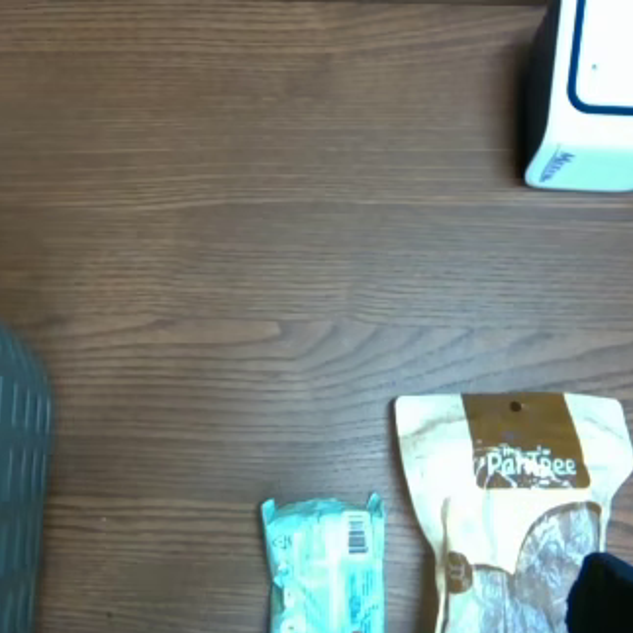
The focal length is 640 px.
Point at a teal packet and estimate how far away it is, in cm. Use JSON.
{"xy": [326, 532], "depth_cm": 39.4}
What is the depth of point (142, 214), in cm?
45.6
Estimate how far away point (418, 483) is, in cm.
39.3
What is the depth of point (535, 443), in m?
0.396
